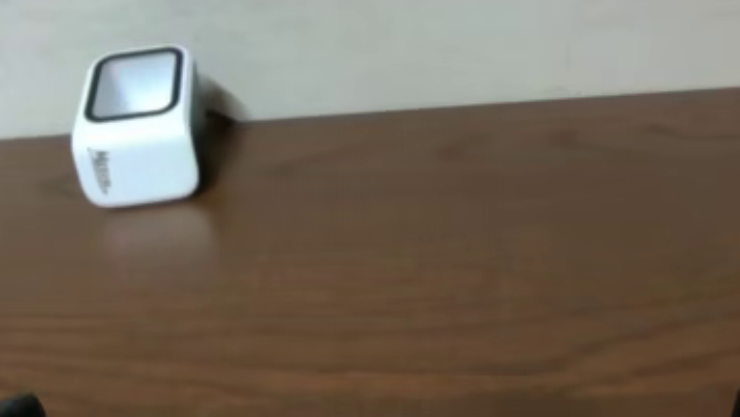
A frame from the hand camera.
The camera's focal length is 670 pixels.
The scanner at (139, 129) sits 47.7 cm from the camera.
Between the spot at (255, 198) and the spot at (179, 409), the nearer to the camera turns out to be the spot at (179, 409).
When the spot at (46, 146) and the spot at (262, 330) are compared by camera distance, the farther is the spot at (46, 146).
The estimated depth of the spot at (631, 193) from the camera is 44.4 cm.
